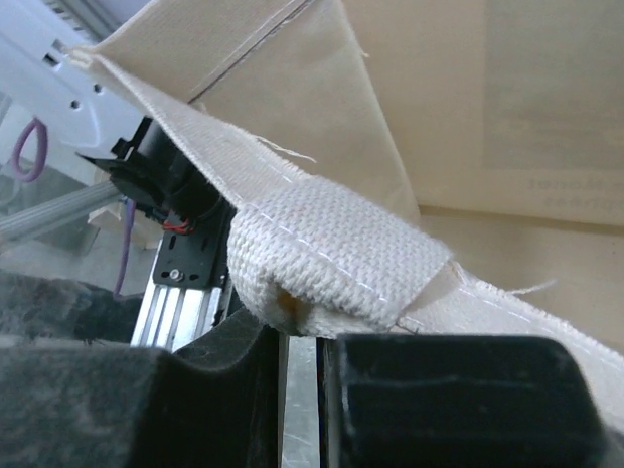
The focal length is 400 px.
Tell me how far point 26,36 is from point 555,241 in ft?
1.259

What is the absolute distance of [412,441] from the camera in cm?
2.9

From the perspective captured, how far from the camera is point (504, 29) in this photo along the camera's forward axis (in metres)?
0.194

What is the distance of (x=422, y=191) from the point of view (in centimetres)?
33.1

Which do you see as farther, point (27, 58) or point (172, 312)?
point (172, 312)

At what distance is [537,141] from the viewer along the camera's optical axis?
249 mm

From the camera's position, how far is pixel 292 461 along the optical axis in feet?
1.047

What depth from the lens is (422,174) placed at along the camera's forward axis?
0.312m

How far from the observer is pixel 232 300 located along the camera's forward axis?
39.0cm

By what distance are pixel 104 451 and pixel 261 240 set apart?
4.7 cm

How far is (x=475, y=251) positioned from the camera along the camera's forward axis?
323 mm

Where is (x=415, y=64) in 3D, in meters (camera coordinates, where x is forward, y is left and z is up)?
(0.224, -0.059, 0.097)

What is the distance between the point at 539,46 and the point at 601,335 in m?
0.206

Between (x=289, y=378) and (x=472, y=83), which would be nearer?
(x=472, y=83)

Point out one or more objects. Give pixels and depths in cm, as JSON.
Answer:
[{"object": "strap", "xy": [326, 255], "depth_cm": 7.2}]

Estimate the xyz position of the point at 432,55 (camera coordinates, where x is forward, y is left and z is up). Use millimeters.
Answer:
(218, -67, 99)

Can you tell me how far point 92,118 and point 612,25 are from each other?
12.15 inches

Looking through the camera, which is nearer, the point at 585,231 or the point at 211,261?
the point at 585,231
